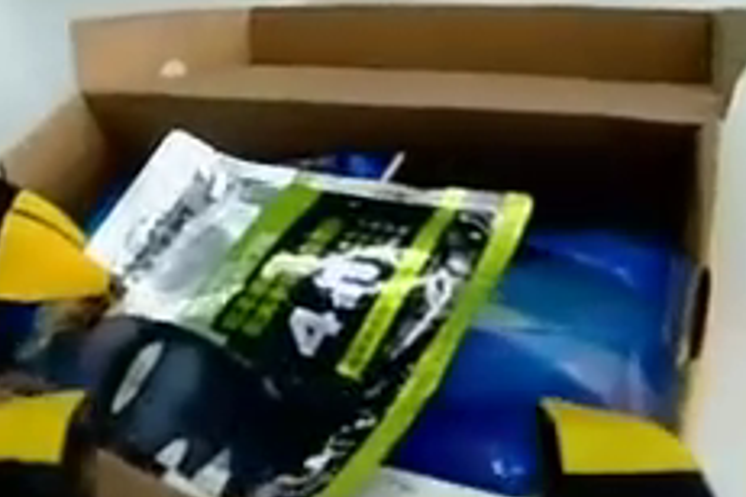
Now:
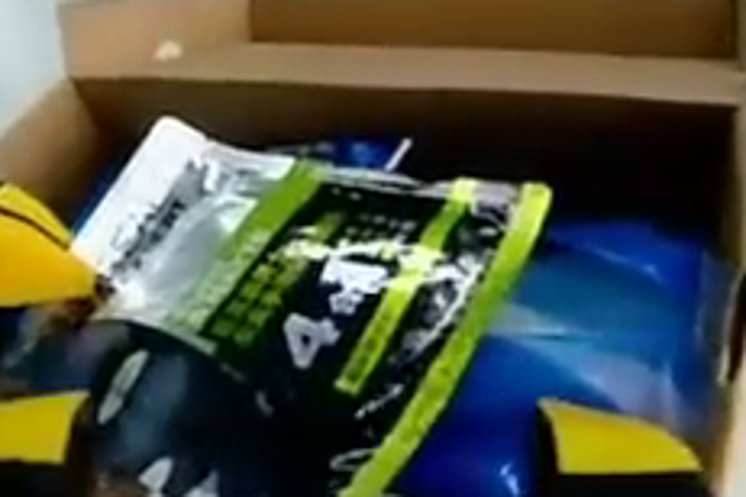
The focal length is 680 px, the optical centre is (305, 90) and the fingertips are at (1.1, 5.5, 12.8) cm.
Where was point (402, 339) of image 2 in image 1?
[396, 331]
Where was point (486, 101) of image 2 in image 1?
[472, 119]
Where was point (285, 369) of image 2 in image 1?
[291, 357]
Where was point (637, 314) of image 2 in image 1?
[609, 312]
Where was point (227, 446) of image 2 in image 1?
[236, 428]
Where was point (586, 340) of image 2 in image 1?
[561, 333]
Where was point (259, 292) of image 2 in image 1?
[266, 289]
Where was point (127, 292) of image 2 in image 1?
[139, 290]
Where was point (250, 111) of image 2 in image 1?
[253, 126]
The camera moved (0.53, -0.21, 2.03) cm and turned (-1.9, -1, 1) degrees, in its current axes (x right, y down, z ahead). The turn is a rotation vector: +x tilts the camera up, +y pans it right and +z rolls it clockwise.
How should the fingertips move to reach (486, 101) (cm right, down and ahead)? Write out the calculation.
Same point in image 1: (472, 119)
Lens distortion: small
Corrected for the turn = (472, 119) rotated by (1.9, 1, -1) degrees = (485, 93)
Parallax in y = 93 - 101 = -8 px, too small to triangulate
Depth by eye ≈ 20.5 cm
Right of the camera ≈ 5.6 cm
Down from the camera ≈ 0.4 cm
From the fingertips = (right, down, depth) - fingertips = (5.6, 0.4, 20.5) - (1.1, 5.5, 12.8) = (4.5, -5.1, 7.7) cm
Between the fingers? no
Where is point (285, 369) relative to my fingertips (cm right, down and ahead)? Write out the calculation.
Same point in image 1: (291, 357)
Lens distortion: large, but it has little effect on this depth
Corrected for the turn = (291, 357) rotated by (1.9, 1, -1) degrees = (307, 331)
Parallax in y = 331 - 369 = -38 px
Pixels from centre = 331 - 90 = 241 px
Depth = (focal length · move down - pixels from centre · move ahead) / parallax = (680 · (-0.21) - 241 · 2.03) / (-38) = (-142.8 - 489.23) / (-38) = -632.03 / (-38) = 16.6 cm
Right of the camera ≈ -0.5 cm
Down from the camera ≈ 7.3 cm
From the fingertips = (right, down, depth) - fingertips = (-0.5, 7.3, 16.6) - (1.1, 5.5, 12.8) = (-1.6, 1.8, 3.8) cm
Between the fingers? no
